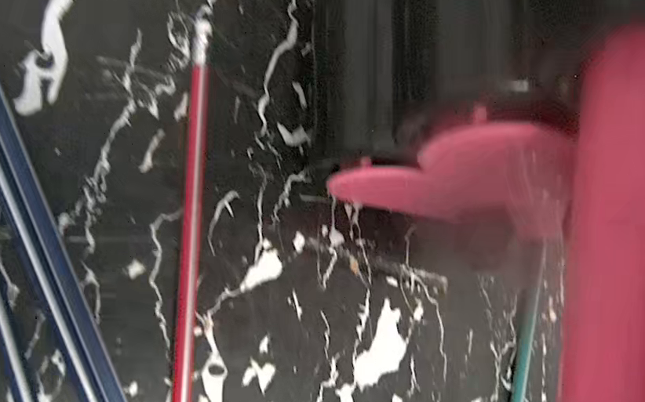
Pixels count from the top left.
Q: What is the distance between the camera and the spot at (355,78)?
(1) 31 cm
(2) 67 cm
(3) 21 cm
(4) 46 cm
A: 3
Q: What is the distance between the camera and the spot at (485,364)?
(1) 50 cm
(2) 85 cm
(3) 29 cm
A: 3
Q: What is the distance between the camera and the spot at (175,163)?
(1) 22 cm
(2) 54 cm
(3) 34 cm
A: 1
